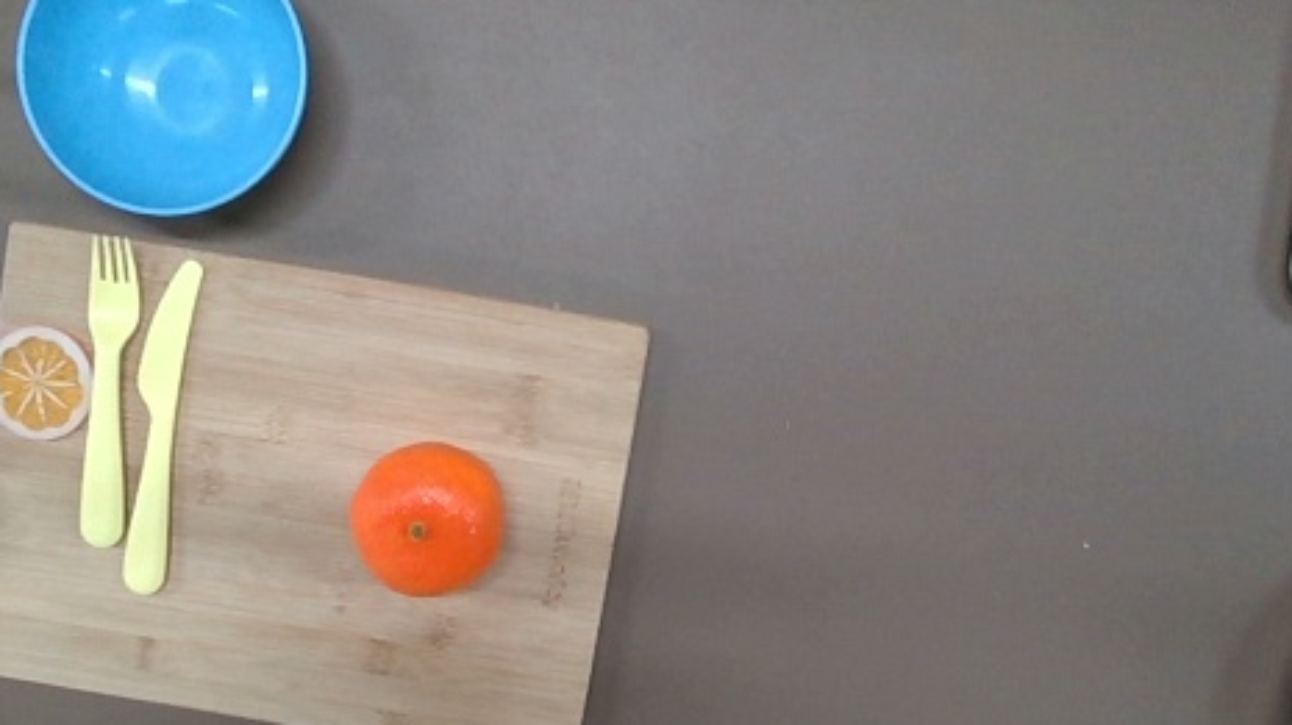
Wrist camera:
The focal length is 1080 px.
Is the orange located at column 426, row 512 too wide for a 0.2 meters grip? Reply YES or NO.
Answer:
NO.
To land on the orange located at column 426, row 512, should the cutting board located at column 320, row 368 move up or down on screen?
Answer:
down
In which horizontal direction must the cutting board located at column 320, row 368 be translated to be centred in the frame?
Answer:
right
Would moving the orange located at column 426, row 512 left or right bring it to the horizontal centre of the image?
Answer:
right
